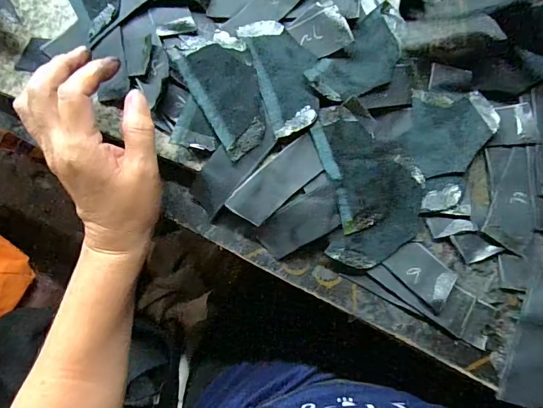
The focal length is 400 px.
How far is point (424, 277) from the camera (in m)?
0.28
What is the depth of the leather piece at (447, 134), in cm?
29.6
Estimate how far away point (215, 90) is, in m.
0.28
